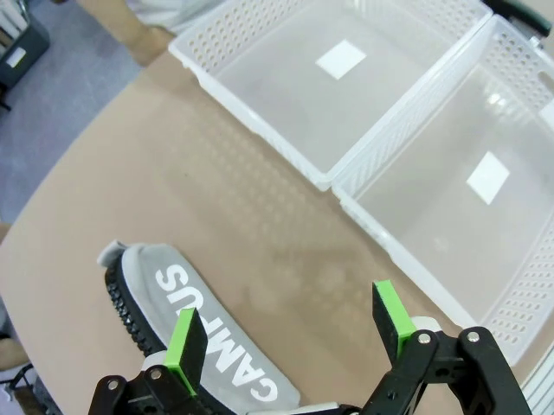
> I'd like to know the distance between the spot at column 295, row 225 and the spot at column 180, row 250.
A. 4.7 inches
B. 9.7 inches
A
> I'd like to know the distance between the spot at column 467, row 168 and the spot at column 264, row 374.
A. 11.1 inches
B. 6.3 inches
A
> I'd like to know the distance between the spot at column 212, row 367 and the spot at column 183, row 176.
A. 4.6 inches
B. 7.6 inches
B
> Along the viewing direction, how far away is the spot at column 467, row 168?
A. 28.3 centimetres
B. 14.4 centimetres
A
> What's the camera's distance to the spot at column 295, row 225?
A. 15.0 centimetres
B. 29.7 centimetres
B
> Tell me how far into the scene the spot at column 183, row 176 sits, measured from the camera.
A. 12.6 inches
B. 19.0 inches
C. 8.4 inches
A
